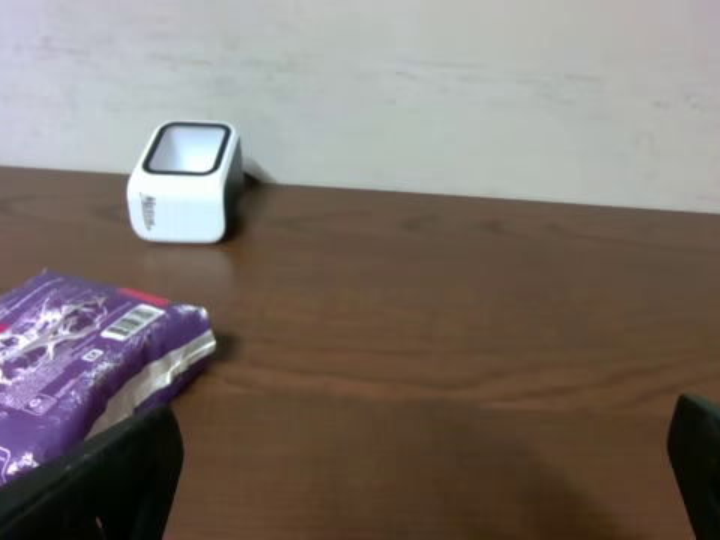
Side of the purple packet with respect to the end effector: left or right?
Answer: Left.
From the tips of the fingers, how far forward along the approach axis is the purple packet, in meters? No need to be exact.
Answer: 0.14 meters.
